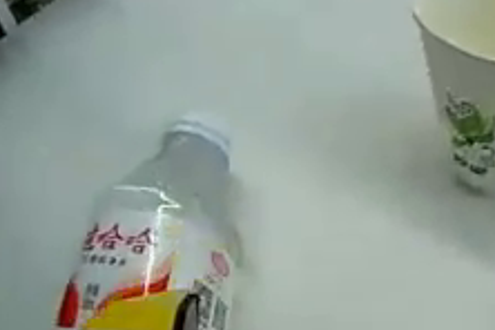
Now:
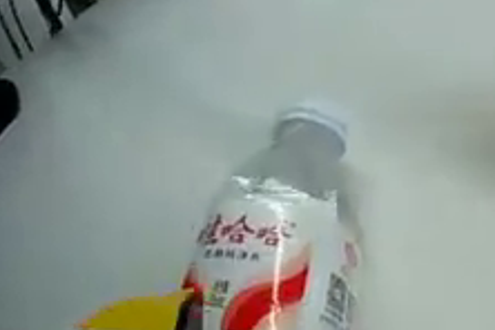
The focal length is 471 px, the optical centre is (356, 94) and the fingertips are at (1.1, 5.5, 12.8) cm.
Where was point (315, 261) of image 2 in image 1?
[177, 269]
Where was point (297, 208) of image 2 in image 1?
[166, 217]
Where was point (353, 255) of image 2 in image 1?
[223, 264]
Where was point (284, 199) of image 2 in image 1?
[155, 209]
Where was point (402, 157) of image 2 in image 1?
[294, 168]
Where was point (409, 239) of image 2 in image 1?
[292, 250]
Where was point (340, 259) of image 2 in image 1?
[205, 268]
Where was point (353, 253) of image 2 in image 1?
[223, 262]
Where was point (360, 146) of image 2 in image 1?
[249, 157]
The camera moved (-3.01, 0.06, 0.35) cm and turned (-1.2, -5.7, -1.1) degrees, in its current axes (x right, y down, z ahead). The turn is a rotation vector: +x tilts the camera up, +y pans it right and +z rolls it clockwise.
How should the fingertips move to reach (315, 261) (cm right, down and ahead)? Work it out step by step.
Match in image 1: (177, 269)
Lens distortion: too large to triangulate
Depth ≈ 13.5 cm
Right of the camera ≈ -1.2 cm
Down from the camera ≈ 5.0 cm
Offset = (right, down, depth) - fingertips = (-1.2, 5.0, 13.5) - (1.1, 5.5, 12.8) = (-2.3, -0.5, 0.7) cm
If I closed now, would that point be between the fingertips? maybe
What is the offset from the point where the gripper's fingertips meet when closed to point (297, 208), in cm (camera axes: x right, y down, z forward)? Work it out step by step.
Match in image 1: (166, 217)
Lens distortion: too large to triangulate
Depth ≈ 14.8 cm
Right of the camera = (x - centre x) × depth / focal length = (297 - 356) × 14.8 / 471 = -1.9 cm
Down from the camera = (y - centre y) × depth / focal length = (208 - 94) × 14.8 / 471 = 3.6 cm
Offset = (right, down, depth) - fingertips = (-1.9, 3.6, 14.8) - (1.1, 5.5, 12.8) = (-3.0, -1.9, 2.0) cm
If I closed now, would that point be between the fingertips? no
